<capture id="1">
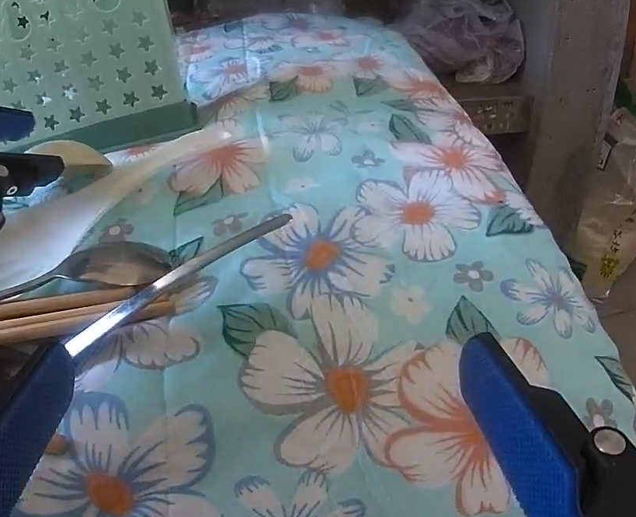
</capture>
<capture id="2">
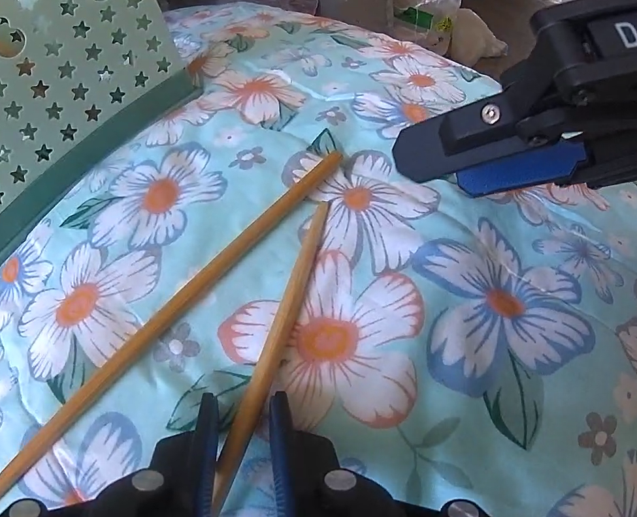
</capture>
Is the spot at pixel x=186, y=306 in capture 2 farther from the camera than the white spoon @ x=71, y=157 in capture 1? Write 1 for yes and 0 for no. 0
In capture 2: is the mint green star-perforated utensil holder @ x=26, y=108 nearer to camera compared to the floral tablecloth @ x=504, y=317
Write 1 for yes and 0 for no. 0
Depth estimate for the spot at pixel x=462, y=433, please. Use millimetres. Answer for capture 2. 108
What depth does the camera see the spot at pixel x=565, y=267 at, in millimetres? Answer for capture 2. 149
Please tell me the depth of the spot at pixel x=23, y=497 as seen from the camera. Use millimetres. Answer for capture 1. 120
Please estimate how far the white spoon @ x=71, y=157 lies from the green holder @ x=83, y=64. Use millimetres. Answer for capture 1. 67
